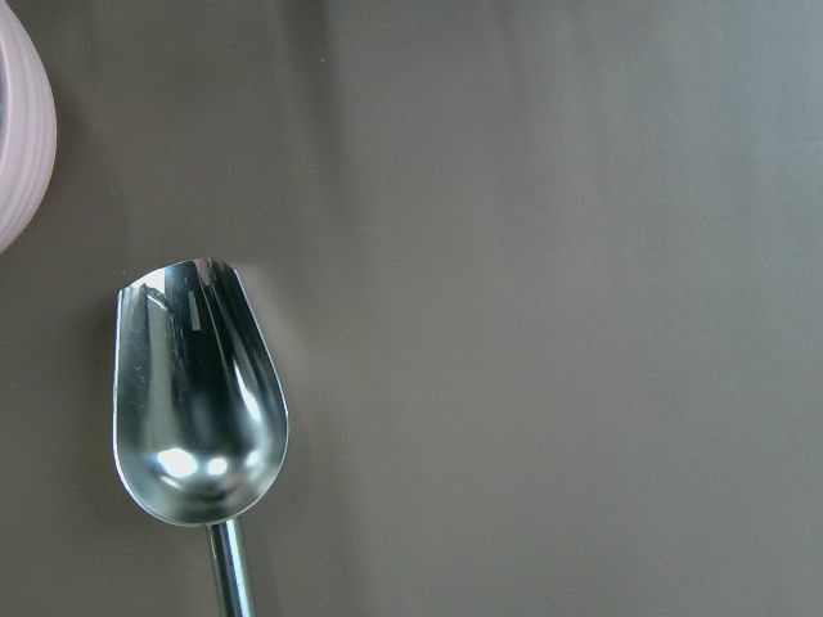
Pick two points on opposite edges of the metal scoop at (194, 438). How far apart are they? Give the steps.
Actual size ~ 9.5 cm
Edge pixels: (113, 438), (287, 438)
Size in the image = 287 - 113 = 174 px
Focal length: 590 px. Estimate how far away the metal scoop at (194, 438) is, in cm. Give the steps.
Depth = focal length * actual size / size in the image = 590 * 9.5 / 174 = 32.2 cm
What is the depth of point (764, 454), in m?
0.36
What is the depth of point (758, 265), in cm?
35.2
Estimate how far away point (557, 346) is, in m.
0.36
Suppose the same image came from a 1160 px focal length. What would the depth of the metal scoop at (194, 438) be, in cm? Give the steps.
Depth = focal length * actual size / size in the image = 1160 * 9.5 / 174 = 63.3 cm
